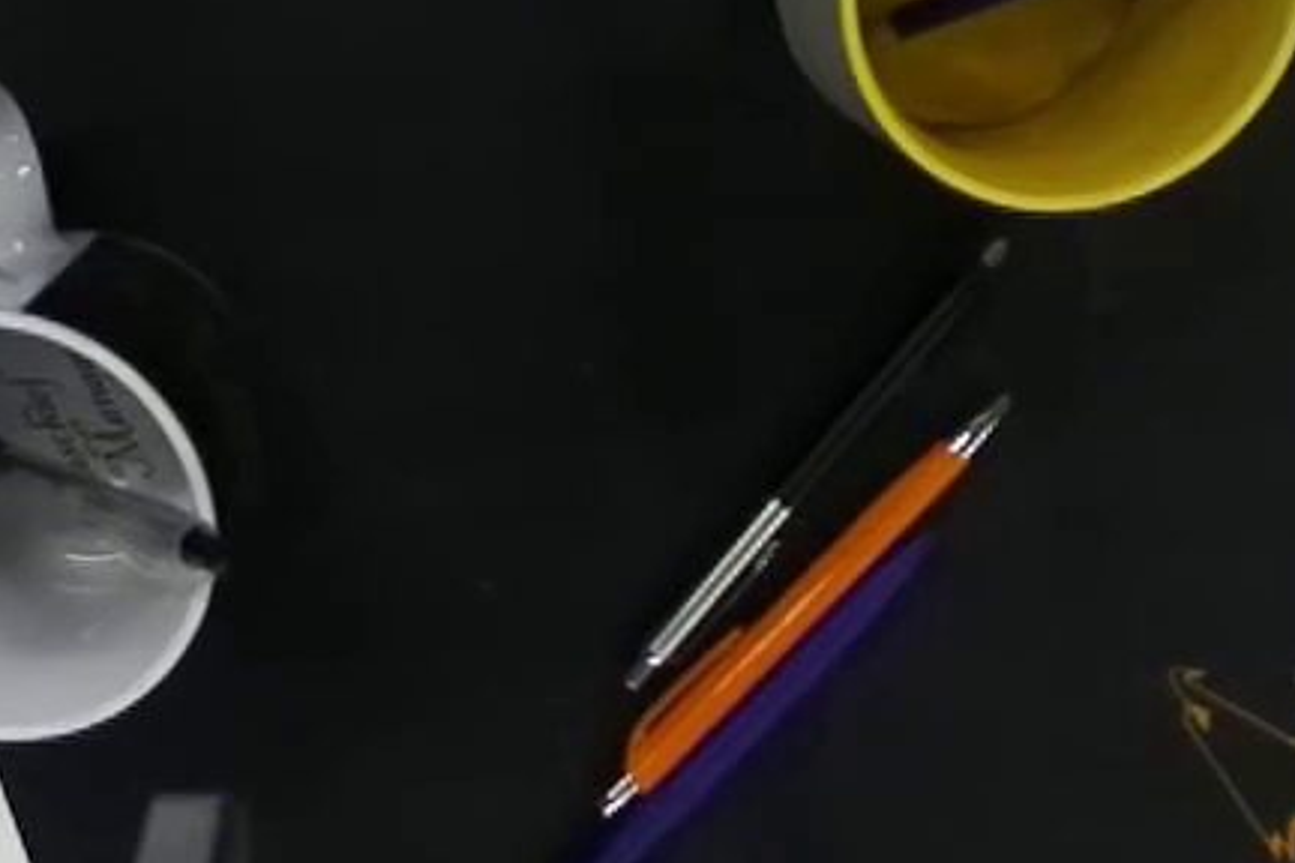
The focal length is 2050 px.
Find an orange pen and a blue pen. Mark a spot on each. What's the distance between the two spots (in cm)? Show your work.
Orange pen: pixel (711, 690), depth: about 49.8 cm
Blue pen: pixel (672, 801), depth: about 50.9 cm
Difference across the image: about 2.9 cm
Depth difference = 50.9 - 49.8 = 1.1 cm
Straight-line distance = sqrt(difference across the image^2 + depth difference^2) = sqrt(2.9^2 + 1.1^2) = 3.1 cm
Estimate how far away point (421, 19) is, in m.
0.46
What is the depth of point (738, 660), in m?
0.50
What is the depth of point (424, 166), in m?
0.47
